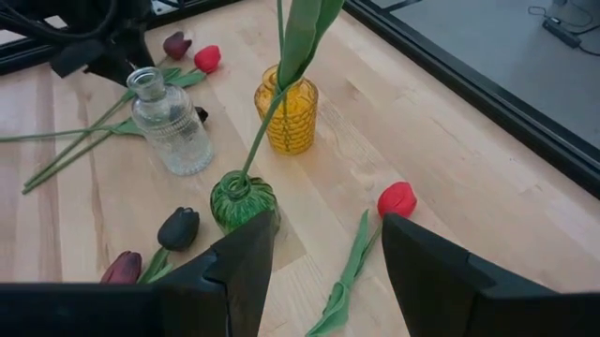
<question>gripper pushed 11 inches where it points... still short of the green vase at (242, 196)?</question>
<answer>No.</answer>
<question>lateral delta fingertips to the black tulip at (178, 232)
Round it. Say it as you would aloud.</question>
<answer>Five inches left.</answer>
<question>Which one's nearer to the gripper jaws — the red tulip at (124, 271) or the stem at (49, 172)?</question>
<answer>The red tulip.</answer>
